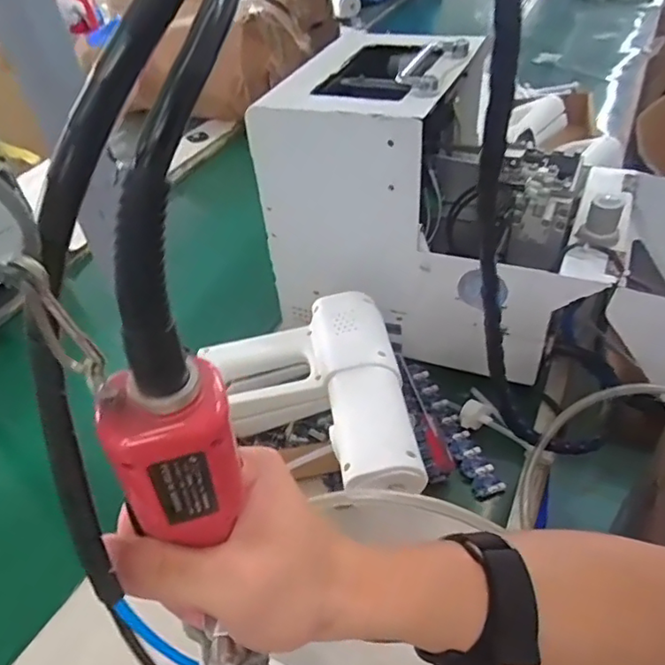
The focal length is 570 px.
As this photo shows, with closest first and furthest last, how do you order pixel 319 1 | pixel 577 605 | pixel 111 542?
pixel 111 542, pixel 577 605, pixel 319 1

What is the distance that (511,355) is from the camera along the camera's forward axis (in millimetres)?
585

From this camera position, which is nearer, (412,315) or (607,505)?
(412,315)

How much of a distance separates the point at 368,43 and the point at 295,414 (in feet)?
1.317

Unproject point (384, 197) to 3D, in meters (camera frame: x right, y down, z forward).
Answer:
(0.047, -0.120, 0.537)

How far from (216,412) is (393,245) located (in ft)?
1.363

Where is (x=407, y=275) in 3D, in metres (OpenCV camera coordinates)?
(0.074, -0.054, 0.580)

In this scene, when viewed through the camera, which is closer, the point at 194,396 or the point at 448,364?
the point at 194,396

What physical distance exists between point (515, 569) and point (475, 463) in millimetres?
270

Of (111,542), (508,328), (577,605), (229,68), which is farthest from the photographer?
(229,68)

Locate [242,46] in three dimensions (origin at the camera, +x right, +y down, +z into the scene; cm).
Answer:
(-17.3, -54.1, 115.8)

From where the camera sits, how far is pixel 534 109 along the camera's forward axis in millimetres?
900

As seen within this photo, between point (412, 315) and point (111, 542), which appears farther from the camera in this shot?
point (412, 315)

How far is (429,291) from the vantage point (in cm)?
58.0

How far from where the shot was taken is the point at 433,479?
529 mm

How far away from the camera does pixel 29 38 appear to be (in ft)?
1.187

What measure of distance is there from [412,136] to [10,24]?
289 mm

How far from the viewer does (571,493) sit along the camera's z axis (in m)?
1.296

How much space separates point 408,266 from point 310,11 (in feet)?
3.452

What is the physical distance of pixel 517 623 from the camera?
26.0 cm

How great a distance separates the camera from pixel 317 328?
0.539m

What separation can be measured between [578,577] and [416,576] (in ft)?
0.364

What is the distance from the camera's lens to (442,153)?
604 mm
